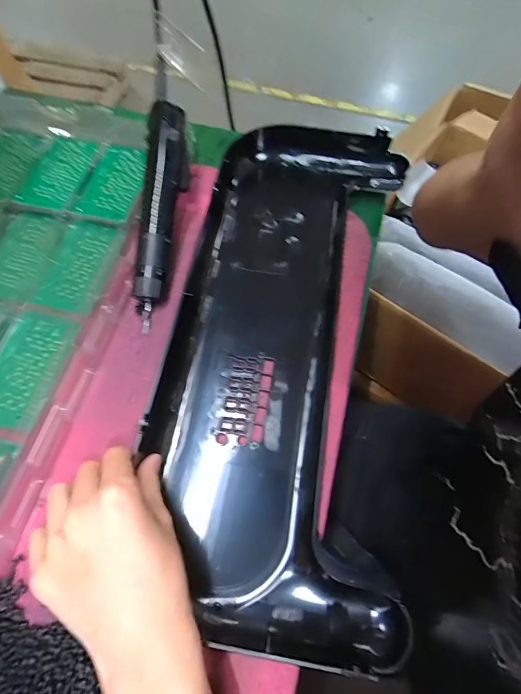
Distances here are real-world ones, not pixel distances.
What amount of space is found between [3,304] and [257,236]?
0.262 meters

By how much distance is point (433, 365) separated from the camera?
2.096 feet

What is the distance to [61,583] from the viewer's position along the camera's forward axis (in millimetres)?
210

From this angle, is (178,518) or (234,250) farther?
(234,250)

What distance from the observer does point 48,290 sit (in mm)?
374

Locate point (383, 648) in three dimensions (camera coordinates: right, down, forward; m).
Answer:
(0.081, 0.199, 0.247)

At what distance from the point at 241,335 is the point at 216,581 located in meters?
0.202

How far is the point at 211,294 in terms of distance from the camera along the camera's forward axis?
37.9 cm

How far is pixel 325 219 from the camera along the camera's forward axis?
0.433 metres

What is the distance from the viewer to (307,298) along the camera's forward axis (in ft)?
1.257

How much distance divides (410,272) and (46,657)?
763 millimetres

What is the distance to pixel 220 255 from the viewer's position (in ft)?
1.318

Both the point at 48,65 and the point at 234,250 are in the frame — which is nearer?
the point at 234,250

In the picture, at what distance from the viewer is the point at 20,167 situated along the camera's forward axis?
0.431m

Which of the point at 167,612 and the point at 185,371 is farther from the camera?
the point at 185,371

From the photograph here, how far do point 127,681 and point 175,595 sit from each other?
4.2 cm

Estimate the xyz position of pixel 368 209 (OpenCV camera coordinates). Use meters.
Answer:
(0.124, -0.157, 0.430)

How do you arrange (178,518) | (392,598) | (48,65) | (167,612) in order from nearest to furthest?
1. (167,612)
2. (392,598)
3. (178,518)
4. (48,65)

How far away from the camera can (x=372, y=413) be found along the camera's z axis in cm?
54.4

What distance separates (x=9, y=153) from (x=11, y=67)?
1208mm

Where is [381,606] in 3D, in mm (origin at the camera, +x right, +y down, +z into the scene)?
(84, 181, 262)

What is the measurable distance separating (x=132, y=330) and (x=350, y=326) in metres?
0.215

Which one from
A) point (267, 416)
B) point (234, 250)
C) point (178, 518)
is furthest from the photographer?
point (234, 250)
